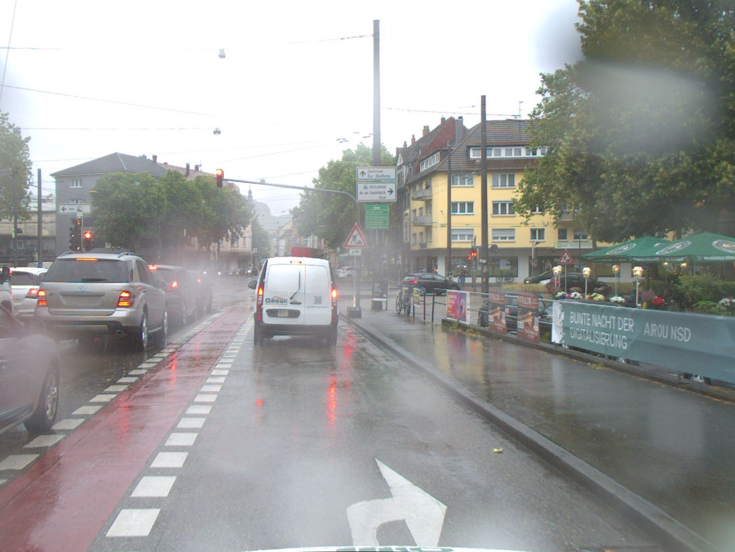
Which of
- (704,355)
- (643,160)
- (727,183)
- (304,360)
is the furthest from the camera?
(643,160)

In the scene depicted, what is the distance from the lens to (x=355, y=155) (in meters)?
32.3

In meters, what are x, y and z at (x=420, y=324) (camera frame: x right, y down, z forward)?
(2.29, 2.03, 32.47)

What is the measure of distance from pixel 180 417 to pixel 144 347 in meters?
5.88

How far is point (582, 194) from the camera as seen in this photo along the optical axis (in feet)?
122

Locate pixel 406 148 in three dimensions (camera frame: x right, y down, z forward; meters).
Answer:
(1.68, -5.25, 32.11)

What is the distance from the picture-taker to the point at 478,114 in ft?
103

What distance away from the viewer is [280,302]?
48.2ft

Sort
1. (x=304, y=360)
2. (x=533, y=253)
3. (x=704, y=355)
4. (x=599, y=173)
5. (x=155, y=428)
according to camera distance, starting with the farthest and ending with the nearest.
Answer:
(x=533, y=253) → (x=599, y=173) → (x=304, y=360) → (x=704, y=355) → (x=155, y=428)

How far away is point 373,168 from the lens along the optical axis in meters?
32.4

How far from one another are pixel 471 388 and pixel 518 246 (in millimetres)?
69663

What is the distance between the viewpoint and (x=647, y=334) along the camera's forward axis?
10318mm

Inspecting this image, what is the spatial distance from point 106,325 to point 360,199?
800 inches

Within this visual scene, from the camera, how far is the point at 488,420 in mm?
7834

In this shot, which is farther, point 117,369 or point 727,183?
point 727,183

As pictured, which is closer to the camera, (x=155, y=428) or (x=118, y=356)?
(x=155, y=428)

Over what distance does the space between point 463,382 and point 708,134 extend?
29.2m

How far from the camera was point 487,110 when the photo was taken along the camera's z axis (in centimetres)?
3168

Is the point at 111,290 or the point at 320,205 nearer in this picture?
the point at 111,290

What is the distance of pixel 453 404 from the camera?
8874 mm

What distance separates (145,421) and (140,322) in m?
5.97

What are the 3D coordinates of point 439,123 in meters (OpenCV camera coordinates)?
(3.10, -6.23, 31.91)

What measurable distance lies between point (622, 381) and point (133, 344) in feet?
27.2
